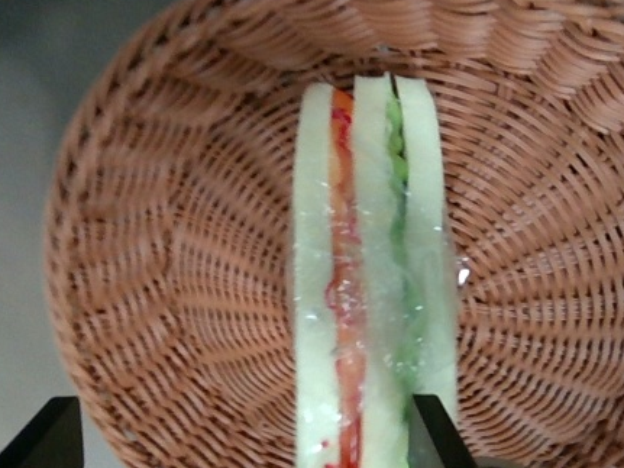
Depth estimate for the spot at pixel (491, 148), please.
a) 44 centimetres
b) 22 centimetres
b)
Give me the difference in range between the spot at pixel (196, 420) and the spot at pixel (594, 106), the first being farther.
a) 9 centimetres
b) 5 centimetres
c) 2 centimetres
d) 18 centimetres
a)
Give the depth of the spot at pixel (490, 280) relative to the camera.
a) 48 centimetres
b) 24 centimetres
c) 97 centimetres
b)
